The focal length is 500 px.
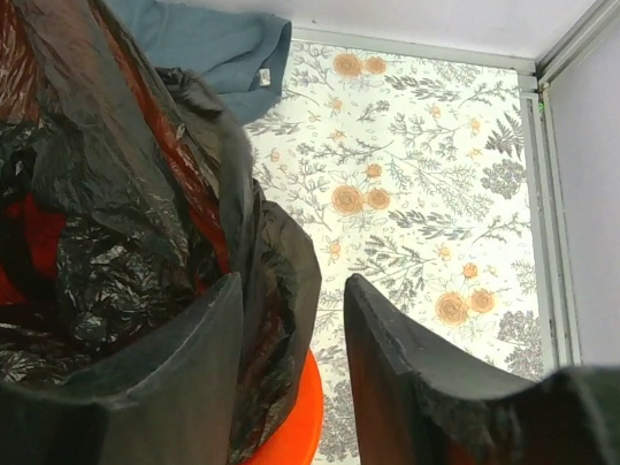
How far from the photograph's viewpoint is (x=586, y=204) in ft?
2.16

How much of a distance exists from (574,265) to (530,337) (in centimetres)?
13.8

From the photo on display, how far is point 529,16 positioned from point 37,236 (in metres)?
0.66

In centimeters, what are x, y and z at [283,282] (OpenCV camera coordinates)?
(-0.9, 1.7, 17.3)

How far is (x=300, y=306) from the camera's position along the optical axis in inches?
6.87

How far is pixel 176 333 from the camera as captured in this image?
0.10 metres

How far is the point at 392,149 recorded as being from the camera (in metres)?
0.66

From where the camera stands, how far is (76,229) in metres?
0.26

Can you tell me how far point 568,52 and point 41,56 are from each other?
2.349 ft

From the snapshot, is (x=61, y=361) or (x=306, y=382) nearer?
(x=306, y=382)

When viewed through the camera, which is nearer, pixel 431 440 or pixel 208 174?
pixel 431 440

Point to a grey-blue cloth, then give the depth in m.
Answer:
(206, 45), 0.642 m

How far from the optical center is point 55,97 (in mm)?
197

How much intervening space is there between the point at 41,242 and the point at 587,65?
0.70 m

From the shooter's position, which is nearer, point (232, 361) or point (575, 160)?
point (232, 361)

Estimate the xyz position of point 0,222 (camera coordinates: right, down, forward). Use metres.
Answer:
(-0.203, -0.006, 0.317)

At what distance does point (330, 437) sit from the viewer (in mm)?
539

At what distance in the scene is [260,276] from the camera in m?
0.17
